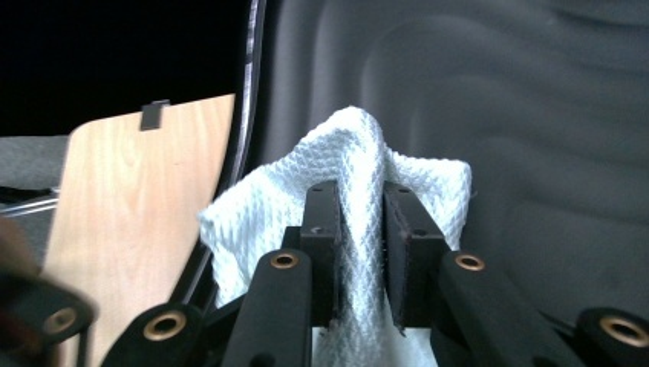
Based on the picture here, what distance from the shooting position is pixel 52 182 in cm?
116.8

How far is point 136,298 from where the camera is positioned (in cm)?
25.5

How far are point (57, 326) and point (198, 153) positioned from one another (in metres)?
0.286

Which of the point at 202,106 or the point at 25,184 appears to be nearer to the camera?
the point at 202,106

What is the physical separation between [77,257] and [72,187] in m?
0.085

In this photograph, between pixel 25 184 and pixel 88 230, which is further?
pixel 25 184

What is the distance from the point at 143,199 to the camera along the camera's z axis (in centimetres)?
31.6

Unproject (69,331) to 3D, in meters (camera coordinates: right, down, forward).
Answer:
(-0.066, 0.038, 0.085)

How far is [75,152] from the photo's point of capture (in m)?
0.355

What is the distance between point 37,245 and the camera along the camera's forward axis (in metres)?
1.008

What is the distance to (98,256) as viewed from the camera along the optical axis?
0.912ft

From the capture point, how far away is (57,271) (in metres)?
0.270

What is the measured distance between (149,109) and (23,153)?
1277 millimetres

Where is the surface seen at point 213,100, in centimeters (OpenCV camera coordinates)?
(-13.7, -10.3, 41.2)

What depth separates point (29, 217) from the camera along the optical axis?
3.516 ft

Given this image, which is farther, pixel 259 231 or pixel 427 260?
pixel 259 231

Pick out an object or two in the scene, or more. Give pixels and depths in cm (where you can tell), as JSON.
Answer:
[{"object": "ridged black tray", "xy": [496, 115]}, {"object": "wooden desk", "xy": [144, 199], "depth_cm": 31.6}, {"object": "white waffle-weave cloth", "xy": [358, 190]}]

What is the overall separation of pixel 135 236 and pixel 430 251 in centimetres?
29.2
